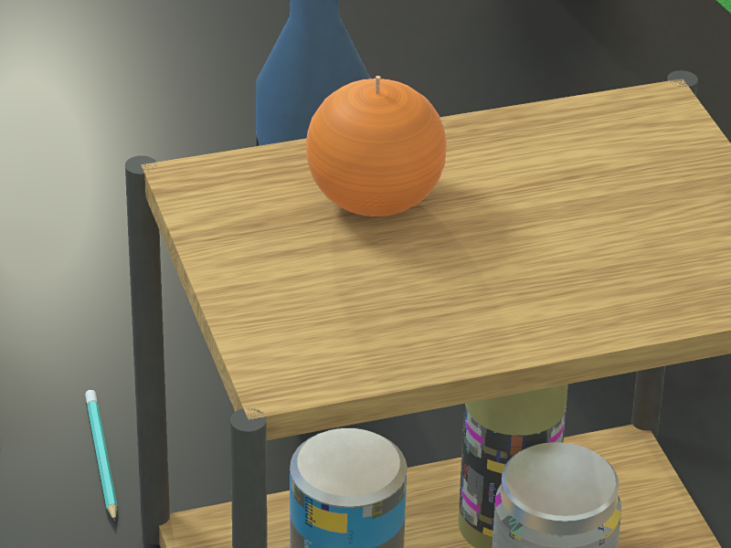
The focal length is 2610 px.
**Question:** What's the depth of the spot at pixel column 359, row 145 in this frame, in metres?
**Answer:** Estimated at 1.4 meters.

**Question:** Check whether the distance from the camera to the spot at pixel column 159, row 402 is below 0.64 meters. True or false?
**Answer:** False.

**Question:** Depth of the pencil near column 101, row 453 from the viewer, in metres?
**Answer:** 1.7 meters, roughly.

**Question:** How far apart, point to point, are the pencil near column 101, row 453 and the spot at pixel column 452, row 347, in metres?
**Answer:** I get 0.4 meters.

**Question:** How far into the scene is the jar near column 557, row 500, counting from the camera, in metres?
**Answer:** Depth: 1.5 meters.

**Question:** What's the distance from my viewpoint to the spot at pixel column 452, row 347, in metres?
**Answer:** Maybe 1.3 meters.

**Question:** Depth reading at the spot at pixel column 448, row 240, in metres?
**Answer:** 1.4 meters.

